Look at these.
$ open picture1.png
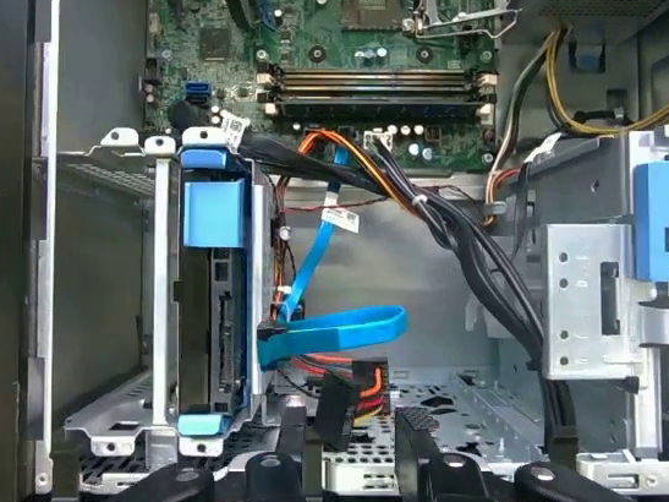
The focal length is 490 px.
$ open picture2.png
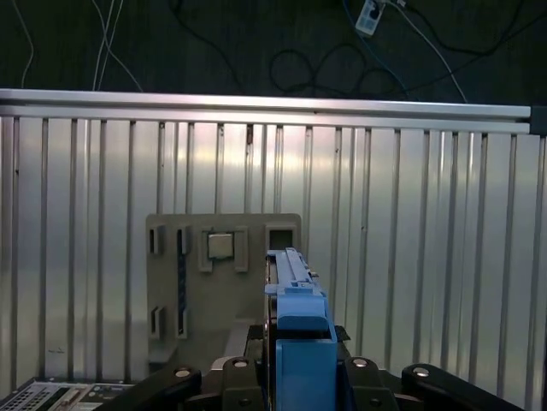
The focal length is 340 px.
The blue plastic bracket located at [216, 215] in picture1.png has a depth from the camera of nineteen centimetres.
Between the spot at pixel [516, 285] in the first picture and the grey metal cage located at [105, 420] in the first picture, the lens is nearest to the grey metal cage located at [105, 420] in the first picture.
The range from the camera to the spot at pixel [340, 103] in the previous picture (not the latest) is thirty-one centimetres.
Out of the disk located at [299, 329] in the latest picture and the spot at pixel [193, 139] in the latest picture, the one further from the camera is the spot at pixel [193, 139] in the latest picture.
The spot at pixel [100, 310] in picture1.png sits twenty-seven centimetres from the camera.
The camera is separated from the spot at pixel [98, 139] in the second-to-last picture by twenty-five centimetres.
